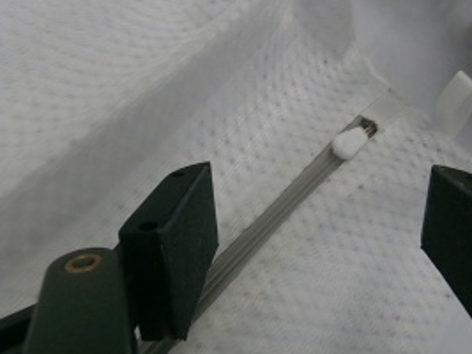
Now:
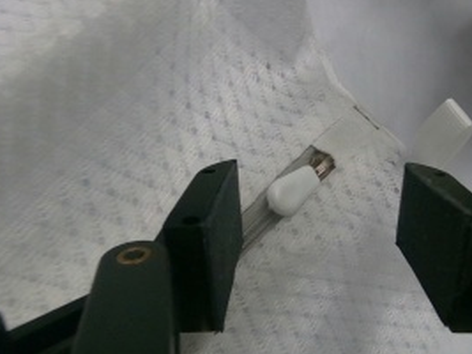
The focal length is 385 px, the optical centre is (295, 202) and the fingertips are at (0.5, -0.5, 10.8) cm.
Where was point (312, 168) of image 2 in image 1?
[362, 129]
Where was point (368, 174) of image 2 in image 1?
[403, 134]
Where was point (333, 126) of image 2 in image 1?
[374, 102]
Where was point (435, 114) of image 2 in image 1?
[449, 85]
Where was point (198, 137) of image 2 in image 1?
[281, 108]
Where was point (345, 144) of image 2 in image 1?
[384, 114]
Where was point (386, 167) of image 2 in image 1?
[416, 129]
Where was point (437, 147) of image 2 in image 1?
[452, 113]
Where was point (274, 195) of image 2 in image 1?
[338, 145]
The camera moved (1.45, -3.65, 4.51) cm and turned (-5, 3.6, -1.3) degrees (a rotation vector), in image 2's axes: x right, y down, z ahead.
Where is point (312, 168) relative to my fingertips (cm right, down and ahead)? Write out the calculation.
Same point in image 1: (362, 129)
Lens distortion: small
Corrected for the turn = (362, 129) rotated by (5, -3.6, 1.3) degrees = (340, 96)
Parallax in y = 96 − 168 = -72 px
Pixels from centre = 96 − 202 = -106 px
Depth = (focal length × move down − pixels from centre × move ahead) ÷ parallax = (385 × (-3.65) − (-106) × 4.51) ÷ (-72) = (-1405.25 − (-478.06)) ÷ (-72) = -927.19 ÷ (-72) = 12.9 cm
Right of the camera = (x − centre x) × depth ÷ focal length = (312 − 295) × 12.9 ÷ 385 = 0.6 cm
Down from the camera = (y − centre y) × depth ÷ focal length = (168 − 202) × 12.9 ÷ 385 = -1.1 cm
Offset = (right, down, depth) − fingertips = (0.6, -1.1, 12.9) − (0.5, -0.5, 10.8) = (0.1, -0.6, 2.1) cm
Between the fingers? no
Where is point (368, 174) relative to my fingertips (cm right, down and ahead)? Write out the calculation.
Same point in image 1: (403, 134)
Lens distortion: small
Corrected for the turn = (403, 134) rotated by (5, -3.6, 1.3) degrees = (381, 102)
Parallax in y = 102 − 174 = -72 px
Pixels from centre = 102 − 202 = -100 px
Depth = (focal length × move down − pixels from centre × move ahead) ÷ parallax = (385 × (-3.65) − (-100) × 4.51) ÷ (-72) = (-1405.25 − (-451)) ÷ (-72) = -954.25 ÷ (-72) = 13.3 cm
Right of the camera = (x − centre x) × depth ÷ focal length = (368 − 295) × 13.3 ÷ 385 = 2.5 cm
Down from the camera = (y − centre y) × depth ÷ focal length = (174 − 202) × 13.3 ÷ 385 = -1.0 cm
Offset = (right, down, depth) − fingertips = (2.5, -1.0, 13.3) − (0.5, -0.5, 10.8) = (2.0, -0.5, 2.5) cm
Between the fingers? no
